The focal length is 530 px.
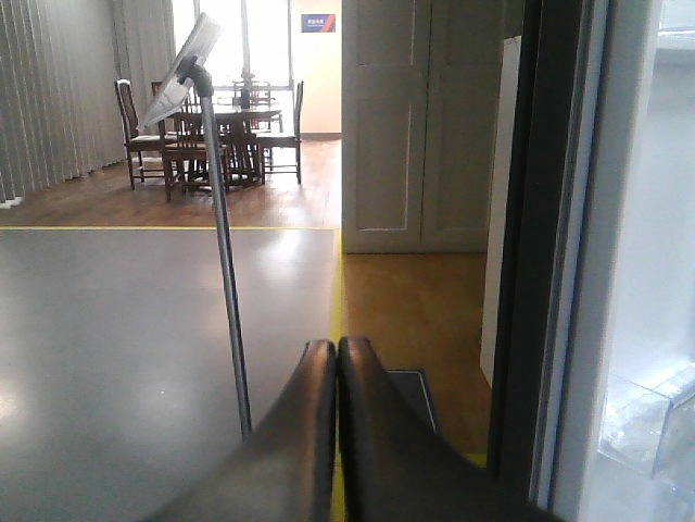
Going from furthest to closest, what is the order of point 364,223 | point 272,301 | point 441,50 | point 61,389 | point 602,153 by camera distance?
point 364,223 → point 441,50 → point 272,301 → point 61,389 → point 602,153

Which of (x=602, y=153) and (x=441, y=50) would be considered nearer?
(x=602, y=153)

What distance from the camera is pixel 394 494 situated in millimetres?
62

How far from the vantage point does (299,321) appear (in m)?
2.461

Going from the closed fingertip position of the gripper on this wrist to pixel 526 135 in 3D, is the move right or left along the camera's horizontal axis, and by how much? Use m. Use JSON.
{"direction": "right", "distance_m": 0.177}

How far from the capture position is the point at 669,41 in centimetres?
42.5

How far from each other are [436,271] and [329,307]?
76.6cm

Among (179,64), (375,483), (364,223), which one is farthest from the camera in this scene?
(364,223)

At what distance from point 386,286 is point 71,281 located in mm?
1746

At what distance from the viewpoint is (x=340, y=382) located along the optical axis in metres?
0.097

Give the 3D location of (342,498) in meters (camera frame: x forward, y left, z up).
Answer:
(1.378, -0.020, -0.664)

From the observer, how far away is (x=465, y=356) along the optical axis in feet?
7.041

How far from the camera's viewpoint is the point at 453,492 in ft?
0.206

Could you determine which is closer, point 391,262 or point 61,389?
point 61,389

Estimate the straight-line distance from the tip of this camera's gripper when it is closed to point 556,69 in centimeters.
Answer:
42.2

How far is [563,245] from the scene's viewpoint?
1.584ft

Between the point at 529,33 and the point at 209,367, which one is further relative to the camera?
the point at 209,367

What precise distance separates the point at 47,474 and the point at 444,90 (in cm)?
263.9

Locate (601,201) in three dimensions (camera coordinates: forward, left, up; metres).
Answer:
(0.464, -0.229, 0.031)

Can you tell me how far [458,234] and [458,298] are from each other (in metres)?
0.804

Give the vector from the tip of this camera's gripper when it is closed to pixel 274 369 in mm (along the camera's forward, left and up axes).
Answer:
(1945, 233, -474)

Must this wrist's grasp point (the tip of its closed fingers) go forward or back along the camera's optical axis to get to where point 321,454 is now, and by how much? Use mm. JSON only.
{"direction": "back", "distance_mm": 46}

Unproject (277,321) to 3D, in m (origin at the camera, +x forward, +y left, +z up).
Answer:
(2.465, 0.263, -0.383)

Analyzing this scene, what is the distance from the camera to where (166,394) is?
1.909 meters

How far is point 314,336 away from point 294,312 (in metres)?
0.274

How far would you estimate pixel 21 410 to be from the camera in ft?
6.006

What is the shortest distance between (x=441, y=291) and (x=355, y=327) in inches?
23.89
